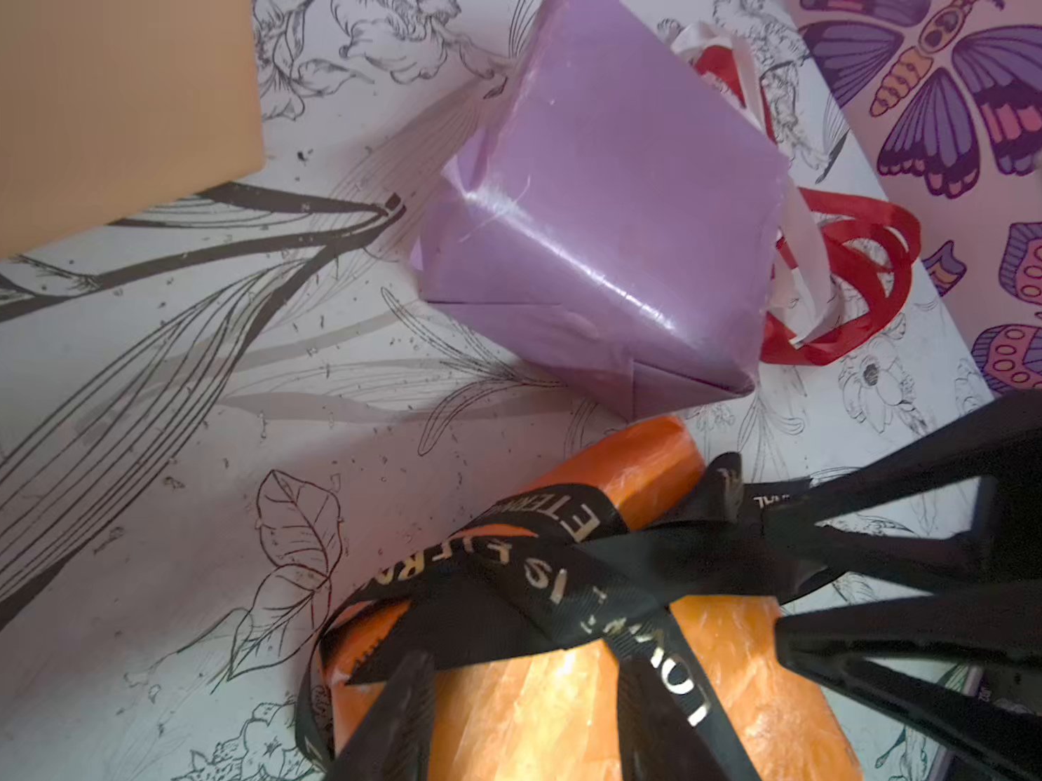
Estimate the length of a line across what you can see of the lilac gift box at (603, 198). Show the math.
True size ~ 13.4 cm
Edges: (480, 127), (769, 295)
Size in the image = sqrt((769 - 480)**2 + (295 - 127)**2) = 334 px
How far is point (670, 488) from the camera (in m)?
0.157
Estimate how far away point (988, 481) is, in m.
0.137
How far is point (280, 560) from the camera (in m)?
0.173
